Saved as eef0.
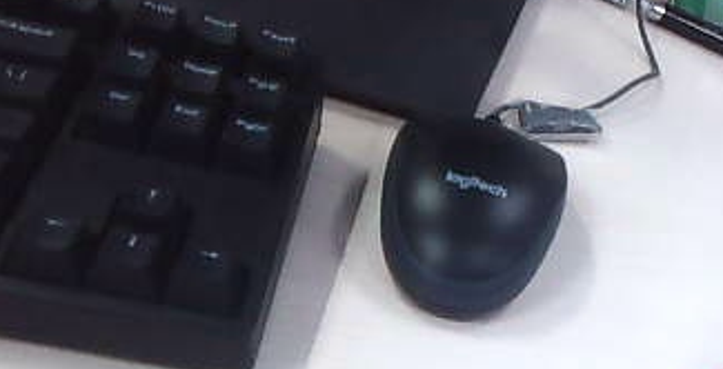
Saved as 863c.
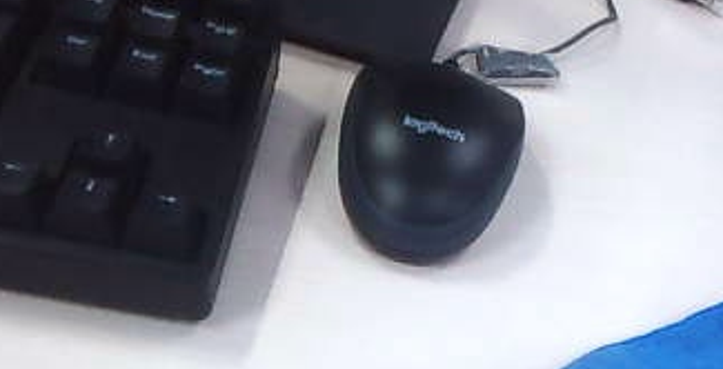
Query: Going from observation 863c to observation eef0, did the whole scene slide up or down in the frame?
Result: down
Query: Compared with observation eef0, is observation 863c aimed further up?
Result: no
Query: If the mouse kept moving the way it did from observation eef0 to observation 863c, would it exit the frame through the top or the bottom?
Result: the top
